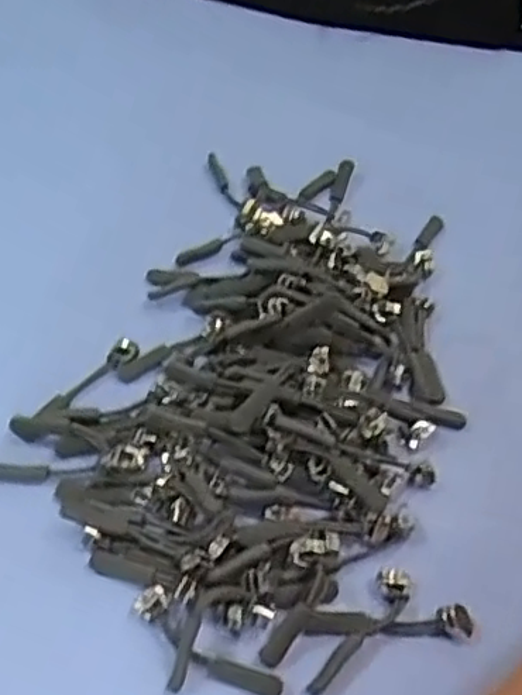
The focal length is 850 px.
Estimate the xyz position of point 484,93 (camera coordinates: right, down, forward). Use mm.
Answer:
(145, -164, 547)

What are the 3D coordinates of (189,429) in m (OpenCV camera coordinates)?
(-0.028, 0.033, 0.339)

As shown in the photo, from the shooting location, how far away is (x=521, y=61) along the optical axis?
0.542 m

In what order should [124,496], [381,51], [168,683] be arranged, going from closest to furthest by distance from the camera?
[168,683] → [124,496] → [381,51]

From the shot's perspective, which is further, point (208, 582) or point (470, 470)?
point (470, 470)

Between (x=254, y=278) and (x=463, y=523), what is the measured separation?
0.144m

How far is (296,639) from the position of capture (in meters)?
0.307

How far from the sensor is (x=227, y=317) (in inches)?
15.31

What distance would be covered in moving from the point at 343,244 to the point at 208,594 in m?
0.192

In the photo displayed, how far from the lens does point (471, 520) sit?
1.117ft

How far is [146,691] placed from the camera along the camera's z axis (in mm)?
290

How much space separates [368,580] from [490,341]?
145 millimetres

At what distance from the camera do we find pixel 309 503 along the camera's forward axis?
33.9 cm

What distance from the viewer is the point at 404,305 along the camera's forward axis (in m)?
0.402

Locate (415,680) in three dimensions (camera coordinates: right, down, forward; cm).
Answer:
(5.4, 11.6, 29.9)

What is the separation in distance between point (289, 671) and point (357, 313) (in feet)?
0.514

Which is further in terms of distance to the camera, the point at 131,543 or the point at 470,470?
the point at 470,470

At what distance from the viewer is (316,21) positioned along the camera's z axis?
552mm

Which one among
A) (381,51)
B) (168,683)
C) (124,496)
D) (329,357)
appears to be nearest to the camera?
(168,683)

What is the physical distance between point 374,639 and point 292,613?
0.100 feet

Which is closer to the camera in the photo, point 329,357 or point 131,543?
point 131,543

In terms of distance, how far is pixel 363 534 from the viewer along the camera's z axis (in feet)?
1.077

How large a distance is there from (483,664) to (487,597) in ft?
0.085
